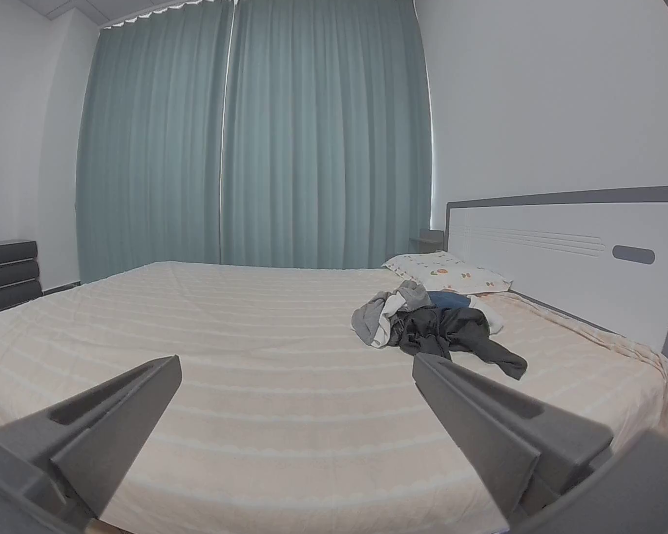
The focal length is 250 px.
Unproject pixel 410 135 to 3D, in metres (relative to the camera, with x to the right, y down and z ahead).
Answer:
(0.654, -1.040, 1.881)

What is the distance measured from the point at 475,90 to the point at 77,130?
3391 millimetres

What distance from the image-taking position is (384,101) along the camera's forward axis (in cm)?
179.2

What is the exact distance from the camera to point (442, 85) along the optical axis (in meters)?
1.555

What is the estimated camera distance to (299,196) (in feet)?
6.183

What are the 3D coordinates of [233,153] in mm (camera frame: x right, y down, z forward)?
(-781, -895, 1762)

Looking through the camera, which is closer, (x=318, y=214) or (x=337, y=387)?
(x=337, y=387)

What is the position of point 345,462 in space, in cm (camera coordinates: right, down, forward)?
(2.5, 28.4, 32.5)

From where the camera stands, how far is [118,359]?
1.482 feet

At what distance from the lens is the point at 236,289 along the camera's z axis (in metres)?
1.095

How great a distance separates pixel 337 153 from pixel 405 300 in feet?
4.923

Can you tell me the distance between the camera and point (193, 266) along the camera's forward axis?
4.855ft

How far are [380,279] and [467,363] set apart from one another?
0.854 meters

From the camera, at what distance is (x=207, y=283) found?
3.755ft

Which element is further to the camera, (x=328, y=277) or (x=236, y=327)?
(x=328, y=277)

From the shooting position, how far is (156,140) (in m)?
1.663

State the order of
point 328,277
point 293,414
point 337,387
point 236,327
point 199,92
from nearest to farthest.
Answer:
point 293,414 < point 337,387 < point 236,327 < point 328,277 < point 199,92

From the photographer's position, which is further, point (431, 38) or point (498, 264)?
point (431, 38)

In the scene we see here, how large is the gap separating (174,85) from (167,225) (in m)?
1.263

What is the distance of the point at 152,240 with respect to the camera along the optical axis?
6.047ft

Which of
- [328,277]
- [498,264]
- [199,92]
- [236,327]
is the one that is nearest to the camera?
[236,327]

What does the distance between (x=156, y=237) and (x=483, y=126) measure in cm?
252.4

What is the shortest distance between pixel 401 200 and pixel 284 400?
72.21 inches
